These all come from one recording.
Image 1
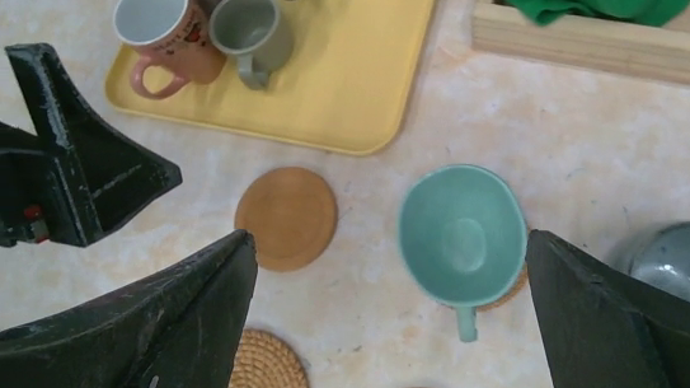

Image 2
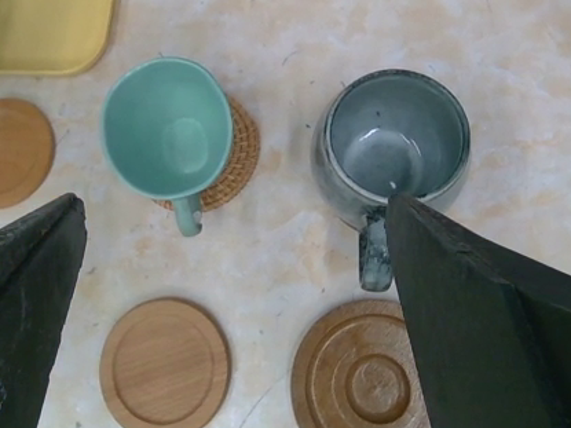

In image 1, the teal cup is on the right.
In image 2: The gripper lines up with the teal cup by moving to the left.
